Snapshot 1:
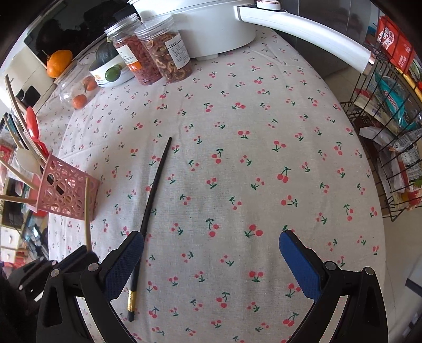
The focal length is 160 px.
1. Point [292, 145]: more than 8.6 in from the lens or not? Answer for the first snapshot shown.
no
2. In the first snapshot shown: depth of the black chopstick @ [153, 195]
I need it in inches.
7 in
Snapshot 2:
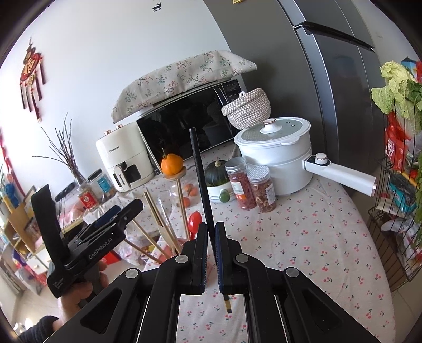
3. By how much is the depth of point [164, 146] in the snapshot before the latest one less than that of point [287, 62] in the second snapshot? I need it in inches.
10 in
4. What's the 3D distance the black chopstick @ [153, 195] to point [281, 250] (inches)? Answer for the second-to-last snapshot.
6 in
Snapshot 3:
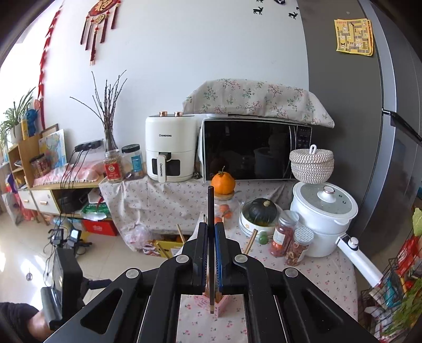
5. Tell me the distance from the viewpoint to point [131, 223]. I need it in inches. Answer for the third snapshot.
31 in
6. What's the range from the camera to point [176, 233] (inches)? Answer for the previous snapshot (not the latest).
19 in
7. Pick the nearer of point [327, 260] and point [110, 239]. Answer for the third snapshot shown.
point [327, 260]
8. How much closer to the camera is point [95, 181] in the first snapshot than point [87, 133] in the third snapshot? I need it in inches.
24 in
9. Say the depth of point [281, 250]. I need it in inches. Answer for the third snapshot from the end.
4 in
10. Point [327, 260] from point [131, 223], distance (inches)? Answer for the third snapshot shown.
35 in
